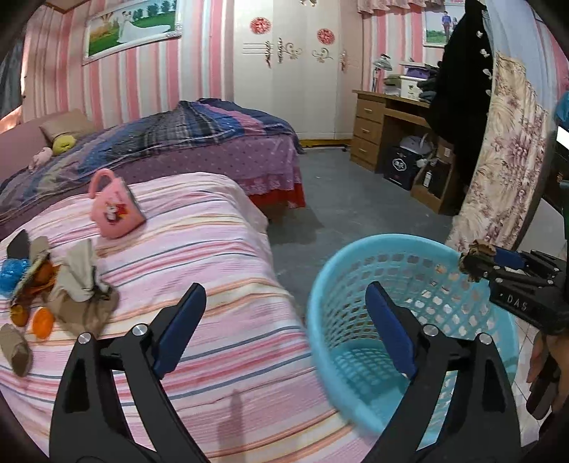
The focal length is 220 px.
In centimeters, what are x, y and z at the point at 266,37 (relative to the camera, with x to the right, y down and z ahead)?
(-17.1, -185.4, 156.2)

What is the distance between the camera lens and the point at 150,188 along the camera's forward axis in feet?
1.152

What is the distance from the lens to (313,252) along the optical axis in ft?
3.179

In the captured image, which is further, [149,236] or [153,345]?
[149,236]

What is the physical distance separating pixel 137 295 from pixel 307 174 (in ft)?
5.407

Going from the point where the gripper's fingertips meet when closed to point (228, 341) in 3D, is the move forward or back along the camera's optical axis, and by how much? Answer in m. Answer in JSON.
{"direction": "forward", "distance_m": 0.020}

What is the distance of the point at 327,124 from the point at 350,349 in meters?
2.476

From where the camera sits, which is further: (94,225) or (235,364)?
(94,225)

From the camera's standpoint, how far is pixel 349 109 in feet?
7.577

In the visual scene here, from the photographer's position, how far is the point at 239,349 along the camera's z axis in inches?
5.72

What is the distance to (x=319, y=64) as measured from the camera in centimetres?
190.2

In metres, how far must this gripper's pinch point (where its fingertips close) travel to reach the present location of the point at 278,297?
0.076

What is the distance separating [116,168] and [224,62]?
222.5 cm

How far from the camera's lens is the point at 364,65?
80.44 inches

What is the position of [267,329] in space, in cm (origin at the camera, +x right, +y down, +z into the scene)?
(-1.3, 8.3, 16.4)

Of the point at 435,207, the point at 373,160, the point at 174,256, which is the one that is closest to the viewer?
the point at 174,256

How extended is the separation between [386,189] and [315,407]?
169.2 cm

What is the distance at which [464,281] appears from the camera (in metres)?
0.210

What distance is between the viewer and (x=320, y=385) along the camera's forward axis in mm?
124

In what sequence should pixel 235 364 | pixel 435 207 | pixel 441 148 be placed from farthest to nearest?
pixel 435 207 → pixel 441 148 → pixel 235 364

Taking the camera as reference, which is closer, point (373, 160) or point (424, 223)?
point (424, 223)

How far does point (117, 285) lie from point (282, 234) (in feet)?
2.960

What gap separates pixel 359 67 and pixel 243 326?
2.915 m

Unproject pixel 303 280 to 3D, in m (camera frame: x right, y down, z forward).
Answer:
(0.074, 0.209, 0.834)

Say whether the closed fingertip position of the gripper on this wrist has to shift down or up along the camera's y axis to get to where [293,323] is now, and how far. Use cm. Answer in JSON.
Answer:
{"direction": "down", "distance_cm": 4.7}

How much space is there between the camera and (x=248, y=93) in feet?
6.061

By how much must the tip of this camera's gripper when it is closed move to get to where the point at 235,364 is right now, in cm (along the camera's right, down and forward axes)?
(-3.5, 6.5, 0.4)
